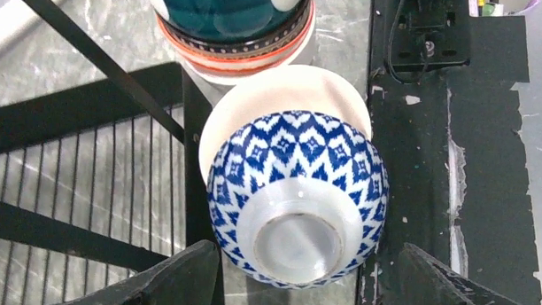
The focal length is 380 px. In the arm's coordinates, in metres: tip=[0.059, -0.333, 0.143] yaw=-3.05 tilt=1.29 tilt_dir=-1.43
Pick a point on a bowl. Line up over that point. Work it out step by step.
Bowl: pixel (298, 178)
Going straight down, the gripper lands at: (345, 300)
Error right in the picture ≈ -0.012 m
Error up in the picture ≈ 0.045 m
Picture right, in the arm's axes = (cos(yaw), sin(yaw)) = (cos(-3.05), sin(-3.05)) = (-0.996, -0.091)
Picture up, in the arm's axes = (-sin(yaw), cos(yaw)) = (0.091, -0.996)
Move = error right × picture right + error up × picture up = -0.012 × (-0.996, -0.091) + 0.045 × (0.091, -0.996) = (0.016, -0.044) m
Target = tip + move = (0.059, -0.333) + (0.016, -0.044) = (0.075, -0.377) m
Length of the move = √(0.016² + (-0.044)²) = 0.047 m
Already lined up (within 0.02 m)? 0.047 ≥ 0.02, so no
